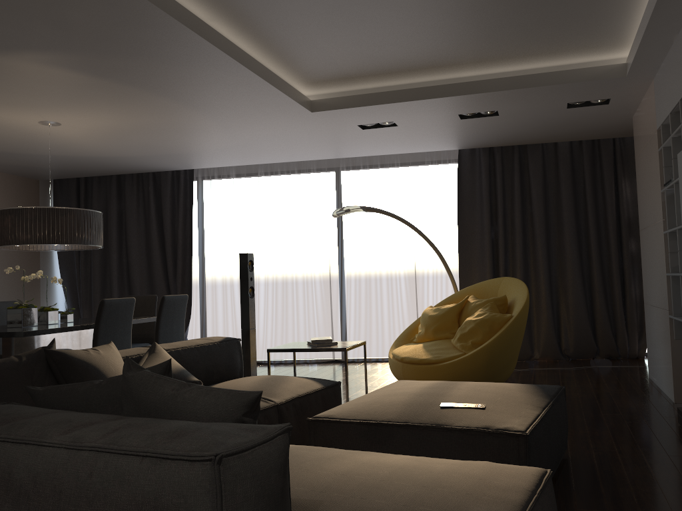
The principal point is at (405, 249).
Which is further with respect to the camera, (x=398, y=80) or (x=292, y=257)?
(x=292, y=257)

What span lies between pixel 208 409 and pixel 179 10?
2538mm

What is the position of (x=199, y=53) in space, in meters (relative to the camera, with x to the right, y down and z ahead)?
(-1.30, -1.24, 3.71)

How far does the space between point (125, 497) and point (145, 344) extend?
16.4 ft

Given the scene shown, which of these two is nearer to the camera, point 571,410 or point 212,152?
point 571,410

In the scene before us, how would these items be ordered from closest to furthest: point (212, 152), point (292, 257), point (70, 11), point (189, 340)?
1. point (70, 11)
2. point (189, 340)
3. point (212, 152)
4. point (292, 257)

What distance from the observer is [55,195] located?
787 centimetres

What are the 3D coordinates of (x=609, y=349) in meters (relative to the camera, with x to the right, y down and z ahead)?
(2.34, 1.15, 6.73)

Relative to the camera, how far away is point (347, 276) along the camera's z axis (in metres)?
7.46

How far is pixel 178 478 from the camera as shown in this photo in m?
1.22

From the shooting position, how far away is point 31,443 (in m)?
1.42

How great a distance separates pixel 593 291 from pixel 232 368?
433cm

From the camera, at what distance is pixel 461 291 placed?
5841 millimetres

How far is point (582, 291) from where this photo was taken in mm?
6674

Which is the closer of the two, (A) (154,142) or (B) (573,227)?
(A) (154,142)

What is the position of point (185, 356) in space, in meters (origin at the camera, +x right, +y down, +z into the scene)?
(-1.35, 0.66, 3.59)

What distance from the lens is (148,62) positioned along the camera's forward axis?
3.82 m

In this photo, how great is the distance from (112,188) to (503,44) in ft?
18.7

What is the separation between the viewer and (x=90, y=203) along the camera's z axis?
7824mm

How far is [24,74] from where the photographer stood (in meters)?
3.94

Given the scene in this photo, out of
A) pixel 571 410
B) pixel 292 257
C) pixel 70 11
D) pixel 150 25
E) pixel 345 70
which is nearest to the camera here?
pixel 70 11

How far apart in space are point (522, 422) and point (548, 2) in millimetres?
2548

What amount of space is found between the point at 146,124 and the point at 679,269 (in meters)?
4.61
